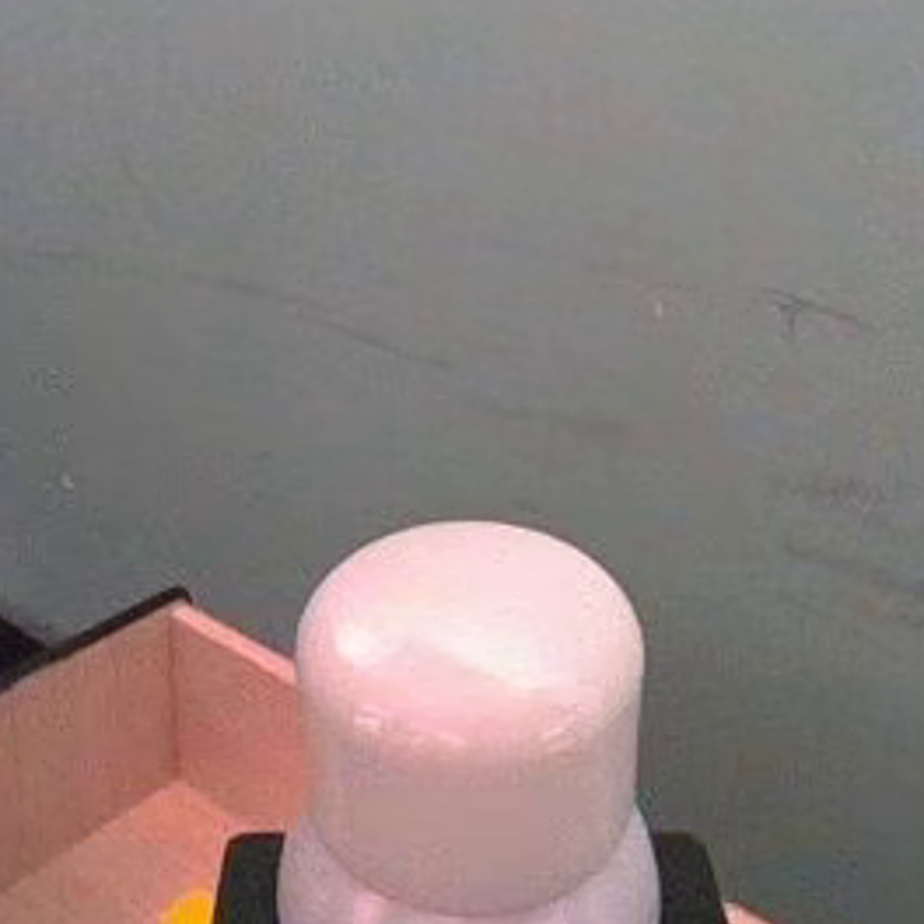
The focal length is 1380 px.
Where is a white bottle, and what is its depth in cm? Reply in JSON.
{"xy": [467, 880], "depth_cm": 12.9}
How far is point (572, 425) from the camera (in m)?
0.360
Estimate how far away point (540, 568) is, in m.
0.136
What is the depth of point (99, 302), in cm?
47.3
